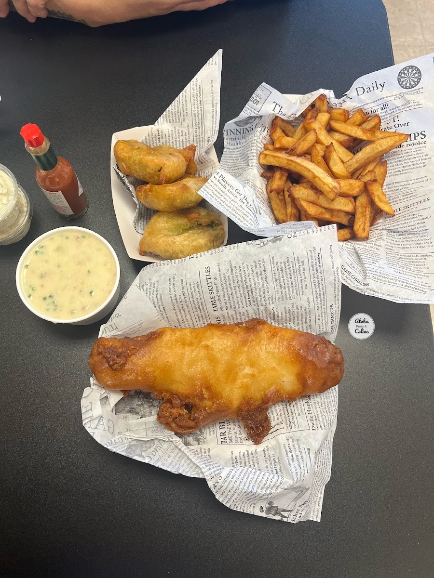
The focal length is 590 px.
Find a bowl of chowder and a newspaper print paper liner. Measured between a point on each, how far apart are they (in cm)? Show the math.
Bowl of chowder: pixel (69, 276), depth ≈ 59.2 cm
Newspaper print paper liner: pixel (225, 442), depth ≈ 58.7 cm
Difference across the image ≈ 23.0 cm
Depth difference = 59.2 - 58.7 = 0.5 cm
Total distance = sqrt(difference across the image^2 + depth difference^2) = sqrt(23.0^2 + 0.5^2) = 23.0 cm
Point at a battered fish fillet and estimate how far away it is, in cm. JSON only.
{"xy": [219, 371], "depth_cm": 57.1}
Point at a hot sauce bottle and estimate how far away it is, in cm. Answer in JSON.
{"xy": [55, 175], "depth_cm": 58.4}
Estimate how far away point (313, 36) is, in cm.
73.3
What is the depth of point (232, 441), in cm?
58.6
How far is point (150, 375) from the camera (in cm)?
57.3
